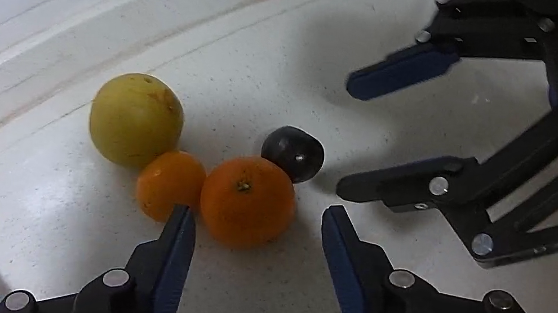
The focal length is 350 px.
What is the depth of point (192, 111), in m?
0.209
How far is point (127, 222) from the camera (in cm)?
15.9
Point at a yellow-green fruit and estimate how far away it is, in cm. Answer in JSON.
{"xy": [135, 112], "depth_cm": 15.2}
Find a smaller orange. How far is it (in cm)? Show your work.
Pixel: (172, 179)
Endpoints: (135, 198), (205, 172)
Size in the image = √((205 − 135)² + (198 − 172)²) = 75 px
True size ≈ 3.4 cm
Depth = focal length × true size ÷ size in the image = 350 × 3.4 ÷ 75 = 15.9 cm
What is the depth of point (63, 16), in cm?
20.2
